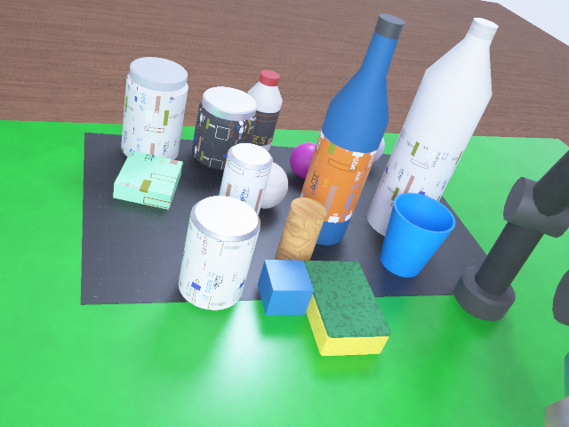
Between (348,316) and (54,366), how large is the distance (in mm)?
302

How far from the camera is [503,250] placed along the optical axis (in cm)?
68.0

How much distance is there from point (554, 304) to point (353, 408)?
220mm

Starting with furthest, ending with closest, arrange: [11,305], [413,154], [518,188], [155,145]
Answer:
[155,145], [413,154], [518,188], [11,305]

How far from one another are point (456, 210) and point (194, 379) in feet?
1.816

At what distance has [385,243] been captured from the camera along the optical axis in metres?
0.751

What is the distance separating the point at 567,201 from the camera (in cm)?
59.9

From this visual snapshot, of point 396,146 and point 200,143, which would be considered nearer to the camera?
point 396,146

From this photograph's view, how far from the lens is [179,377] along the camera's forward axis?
1.800ft

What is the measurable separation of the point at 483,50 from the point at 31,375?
0.603 meters

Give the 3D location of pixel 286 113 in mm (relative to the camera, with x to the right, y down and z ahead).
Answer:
(11, -513, 2879)

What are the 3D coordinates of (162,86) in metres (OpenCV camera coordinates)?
(-0.161, -0.167, 0.740)

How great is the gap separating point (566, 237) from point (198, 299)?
2.153 ft

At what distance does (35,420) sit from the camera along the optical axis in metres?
0.481

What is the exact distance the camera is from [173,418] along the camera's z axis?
0.513 metres

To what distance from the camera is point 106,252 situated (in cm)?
65.8

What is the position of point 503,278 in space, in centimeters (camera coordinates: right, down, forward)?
(27.1, 8.1, 69.5)

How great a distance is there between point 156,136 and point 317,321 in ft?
1.151

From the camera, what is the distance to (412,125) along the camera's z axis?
732 mm

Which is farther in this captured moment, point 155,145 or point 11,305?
point 155,145

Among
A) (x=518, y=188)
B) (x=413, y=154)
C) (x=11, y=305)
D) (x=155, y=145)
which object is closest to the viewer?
(x=11, y=305)

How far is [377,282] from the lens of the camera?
73.2cm

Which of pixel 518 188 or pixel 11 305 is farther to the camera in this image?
pixel 518 188
